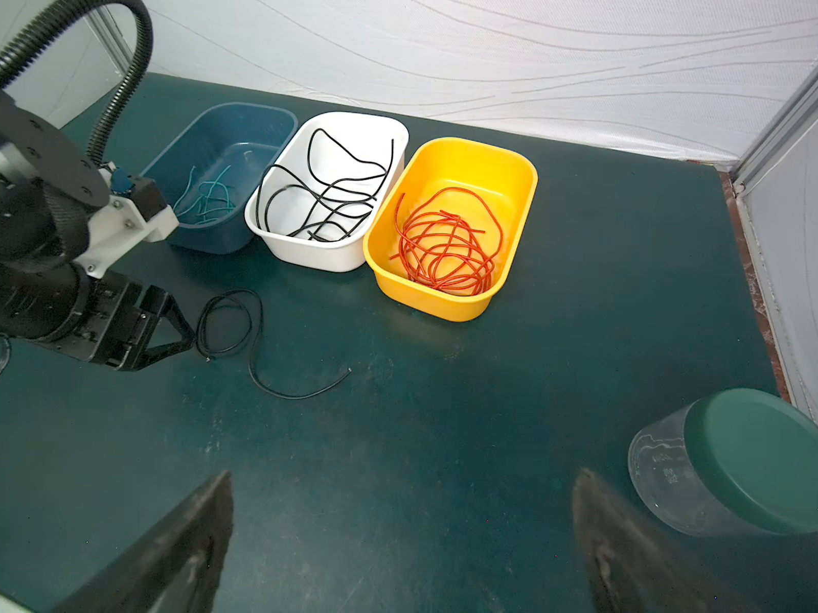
How far must the end effector move forward until its tips are level with the green lid? Use cm. A rough figure will do. Just the number.
9
Horizontal alignment with the green lid requires moving which way, left or right?
right
